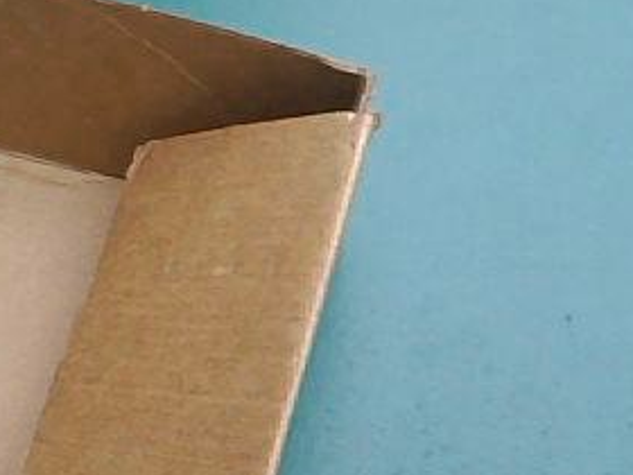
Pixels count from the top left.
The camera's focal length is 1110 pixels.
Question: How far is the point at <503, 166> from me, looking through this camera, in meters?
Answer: Looks like 0.432 m.

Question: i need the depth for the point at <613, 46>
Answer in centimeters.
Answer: About 45.1 cm.

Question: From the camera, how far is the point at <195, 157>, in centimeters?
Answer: About 33.9 cm.

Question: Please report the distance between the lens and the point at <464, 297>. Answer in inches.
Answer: The point at <464, 297> sits about 16.3 in away.

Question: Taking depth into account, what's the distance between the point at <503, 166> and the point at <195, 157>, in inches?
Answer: Around 5.5 in.

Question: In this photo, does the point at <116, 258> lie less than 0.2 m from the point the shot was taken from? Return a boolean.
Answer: false

